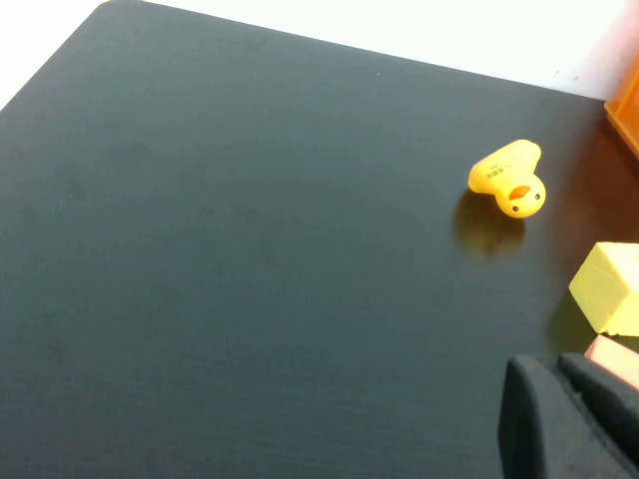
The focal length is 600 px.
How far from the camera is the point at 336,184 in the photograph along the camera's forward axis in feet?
1.272

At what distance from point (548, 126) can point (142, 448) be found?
1.431ft

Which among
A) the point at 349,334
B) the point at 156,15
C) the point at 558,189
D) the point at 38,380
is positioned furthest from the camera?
the point at 156,15

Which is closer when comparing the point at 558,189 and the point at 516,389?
the point at 516,389

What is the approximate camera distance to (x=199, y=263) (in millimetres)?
307

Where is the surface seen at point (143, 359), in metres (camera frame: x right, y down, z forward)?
(-0.073, 0.048, 0.256)

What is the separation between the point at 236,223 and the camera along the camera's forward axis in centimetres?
33.8

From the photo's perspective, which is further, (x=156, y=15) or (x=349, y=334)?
(x=156, y=15)

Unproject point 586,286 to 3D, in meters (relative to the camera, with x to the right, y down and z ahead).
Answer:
(0.151, 0.022, 0.340)

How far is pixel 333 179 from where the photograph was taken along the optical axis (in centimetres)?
39.2

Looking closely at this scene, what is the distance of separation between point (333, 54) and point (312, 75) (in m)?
0.056

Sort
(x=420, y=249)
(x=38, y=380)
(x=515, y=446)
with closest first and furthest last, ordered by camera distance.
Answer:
(x=515, y=446) < (x=38, y=380) < (x=420, y=249)

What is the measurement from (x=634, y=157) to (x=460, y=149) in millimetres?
165

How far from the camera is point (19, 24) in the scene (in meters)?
0.496

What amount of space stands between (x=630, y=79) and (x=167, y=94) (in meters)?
0.398

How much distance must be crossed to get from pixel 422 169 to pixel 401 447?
0.226m

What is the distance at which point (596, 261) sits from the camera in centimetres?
33.3

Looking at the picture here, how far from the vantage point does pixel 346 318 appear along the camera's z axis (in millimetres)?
299

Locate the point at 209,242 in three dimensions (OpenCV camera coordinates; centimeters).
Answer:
(-5.7, -0.2, 32.0)

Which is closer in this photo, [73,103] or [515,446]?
[515,446]

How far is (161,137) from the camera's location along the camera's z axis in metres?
0.388

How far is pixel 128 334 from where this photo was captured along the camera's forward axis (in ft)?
0.867

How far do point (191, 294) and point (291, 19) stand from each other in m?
0.358
